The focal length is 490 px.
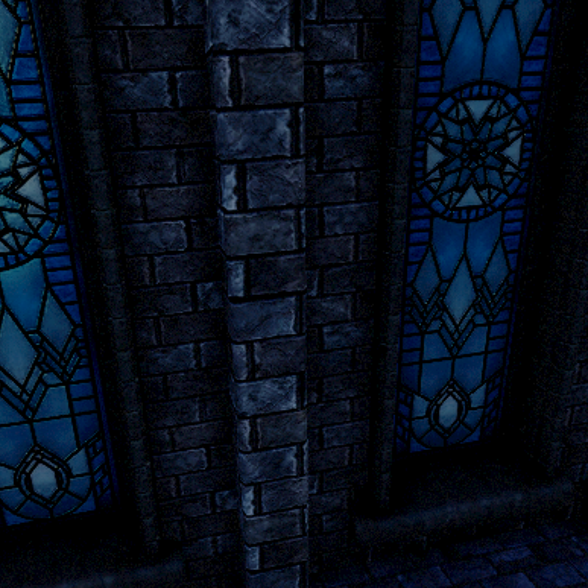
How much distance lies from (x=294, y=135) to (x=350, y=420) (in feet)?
6.47

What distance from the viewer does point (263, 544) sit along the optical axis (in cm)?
321

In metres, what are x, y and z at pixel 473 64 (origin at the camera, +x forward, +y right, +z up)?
(3.12, 1.06, 1.40)

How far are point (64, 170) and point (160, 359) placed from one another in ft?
3.99

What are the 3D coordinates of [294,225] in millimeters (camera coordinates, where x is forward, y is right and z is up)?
(2553, -17, 359)

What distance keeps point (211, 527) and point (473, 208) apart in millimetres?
2832

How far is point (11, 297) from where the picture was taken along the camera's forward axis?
2684 mm

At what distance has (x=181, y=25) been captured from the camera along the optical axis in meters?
2.32

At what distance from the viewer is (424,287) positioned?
11.6 ft

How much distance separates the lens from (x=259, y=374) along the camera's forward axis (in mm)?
2780

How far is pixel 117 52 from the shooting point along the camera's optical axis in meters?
2.27

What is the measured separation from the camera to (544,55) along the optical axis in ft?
10.7

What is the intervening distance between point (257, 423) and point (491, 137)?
235 centimetres

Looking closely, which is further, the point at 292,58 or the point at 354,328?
the point at 354,328

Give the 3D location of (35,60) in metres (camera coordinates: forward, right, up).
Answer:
(2.35, -1.35, 1.22)

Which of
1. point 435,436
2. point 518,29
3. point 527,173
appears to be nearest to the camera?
point 518,29

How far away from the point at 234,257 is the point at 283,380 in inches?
31.7

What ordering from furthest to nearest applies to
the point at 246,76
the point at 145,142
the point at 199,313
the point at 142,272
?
the point at 199,313 → the point at 142,272 → the point at 145,142 → the point at 246,76

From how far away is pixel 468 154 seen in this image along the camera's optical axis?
10.9 ft

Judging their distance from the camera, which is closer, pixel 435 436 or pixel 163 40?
pixel 163 40

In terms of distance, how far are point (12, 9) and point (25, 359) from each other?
1940 millimetres

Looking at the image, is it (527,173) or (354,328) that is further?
(527,173)

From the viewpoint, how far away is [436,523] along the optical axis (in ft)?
12.3
